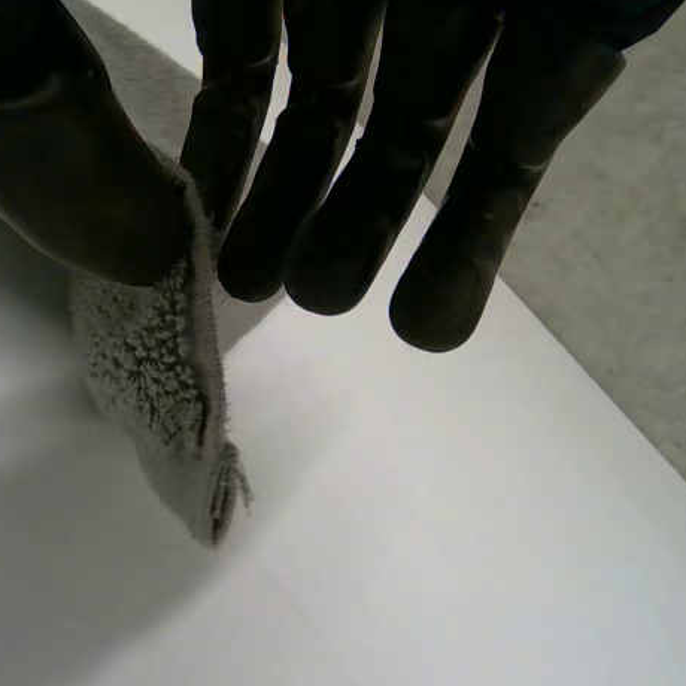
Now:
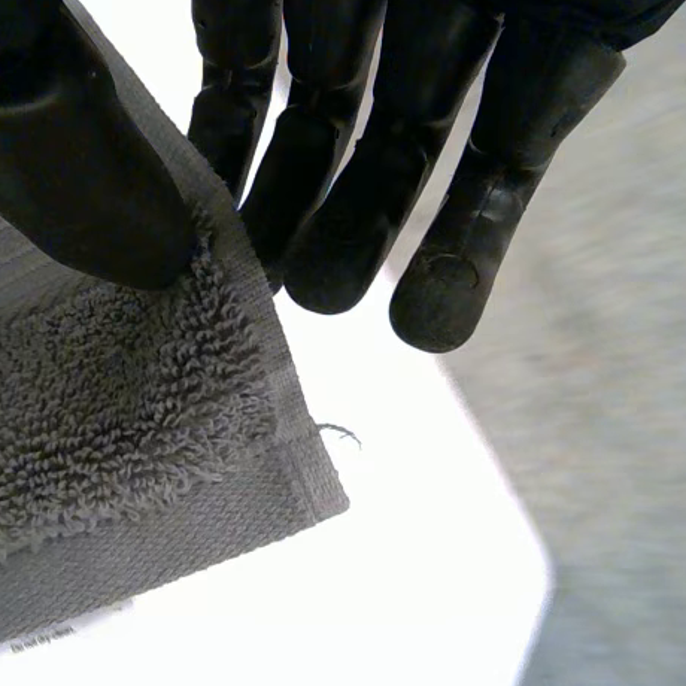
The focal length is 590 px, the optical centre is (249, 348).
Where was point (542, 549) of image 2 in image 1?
out of view
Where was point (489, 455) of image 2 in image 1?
[661, 456]
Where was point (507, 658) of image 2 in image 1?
out of view
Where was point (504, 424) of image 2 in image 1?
[673, 416]
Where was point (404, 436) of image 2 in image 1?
[582, 439]
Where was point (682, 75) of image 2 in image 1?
out of view
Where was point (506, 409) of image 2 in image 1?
[671, 398]
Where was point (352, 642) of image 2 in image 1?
out of view
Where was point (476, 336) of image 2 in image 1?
[618, 322]
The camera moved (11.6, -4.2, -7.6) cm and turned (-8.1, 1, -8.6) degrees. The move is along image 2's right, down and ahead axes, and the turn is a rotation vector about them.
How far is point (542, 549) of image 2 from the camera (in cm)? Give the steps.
Match in image 1: out of view, so can't triangulate
Estimated depth ≈ 69.7 cm
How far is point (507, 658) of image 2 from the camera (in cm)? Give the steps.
Match in image 1: out of view, so can't triangulate
Estimated depth ≈ 56.9 cm
